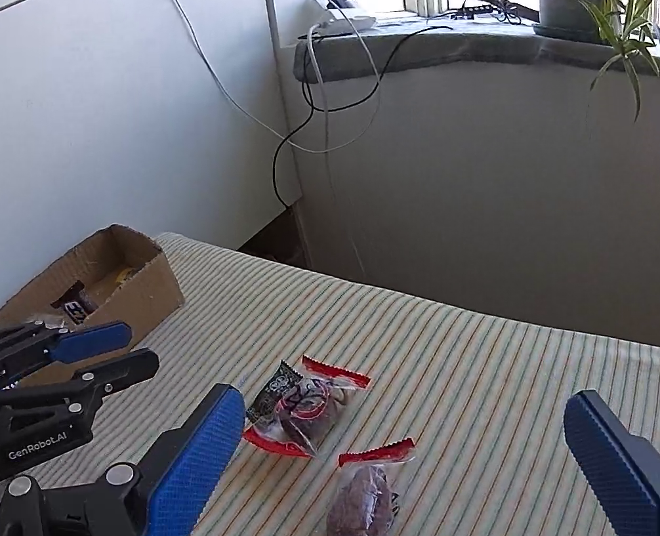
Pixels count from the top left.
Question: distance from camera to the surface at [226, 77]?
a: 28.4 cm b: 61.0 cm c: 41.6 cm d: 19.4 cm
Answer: b

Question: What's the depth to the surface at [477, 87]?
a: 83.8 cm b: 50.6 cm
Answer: b

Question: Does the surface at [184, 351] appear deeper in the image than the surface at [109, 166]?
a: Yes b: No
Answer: b

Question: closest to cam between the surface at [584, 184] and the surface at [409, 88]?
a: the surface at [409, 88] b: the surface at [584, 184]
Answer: b

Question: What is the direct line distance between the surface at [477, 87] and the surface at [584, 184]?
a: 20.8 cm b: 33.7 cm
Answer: a

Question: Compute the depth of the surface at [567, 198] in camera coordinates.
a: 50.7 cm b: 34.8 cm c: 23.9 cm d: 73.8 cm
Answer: a

